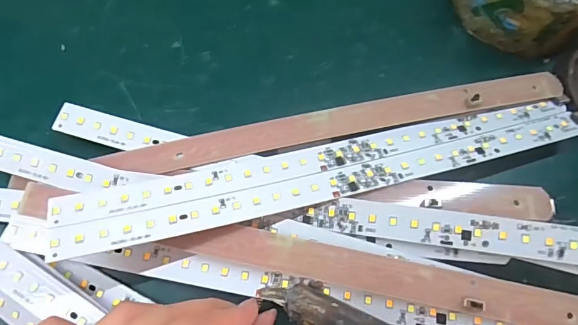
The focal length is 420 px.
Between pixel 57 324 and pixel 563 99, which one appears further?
pixel 563 99

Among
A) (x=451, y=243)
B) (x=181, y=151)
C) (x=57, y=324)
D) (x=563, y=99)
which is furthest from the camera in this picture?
(x=563, y=99)

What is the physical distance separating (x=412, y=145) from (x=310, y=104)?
0.214ft

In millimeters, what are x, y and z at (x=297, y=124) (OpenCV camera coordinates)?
(4, -21, 234)

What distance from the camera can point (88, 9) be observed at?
0.880 ft

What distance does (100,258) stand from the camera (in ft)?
0.710

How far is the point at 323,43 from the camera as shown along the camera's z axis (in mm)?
268

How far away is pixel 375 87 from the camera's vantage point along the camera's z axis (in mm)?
262

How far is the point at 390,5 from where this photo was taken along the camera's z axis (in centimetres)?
28.2

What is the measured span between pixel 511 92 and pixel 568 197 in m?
0.067

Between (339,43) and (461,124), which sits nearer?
(461,124)

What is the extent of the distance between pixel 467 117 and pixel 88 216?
20.9cm

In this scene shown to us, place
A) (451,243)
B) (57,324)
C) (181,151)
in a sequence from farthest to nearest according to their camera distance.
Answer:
(181,151) → (451,243) → (57,324)

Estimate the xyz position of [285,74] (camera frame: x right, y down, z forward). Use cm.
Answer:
(-0.2, -5.5, 26.1)

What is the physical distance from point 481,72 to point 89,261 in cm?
25.4

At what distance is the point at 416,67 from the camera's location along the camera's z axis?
0.881ft

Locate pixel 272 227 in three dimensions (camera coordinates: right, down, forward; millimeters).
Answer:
(-8, 32, 208)

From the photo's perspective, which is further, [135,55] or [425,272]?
[135,55]

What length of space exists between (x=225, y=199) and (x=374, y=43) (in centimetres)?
14.6

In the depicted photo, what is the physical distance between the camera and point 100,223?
0.619ft

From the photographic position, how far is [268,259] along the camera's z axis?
19.9 centimetres

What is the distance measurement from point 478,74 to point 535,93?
34mm

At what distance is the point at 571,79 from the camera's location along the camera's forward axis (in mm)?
252
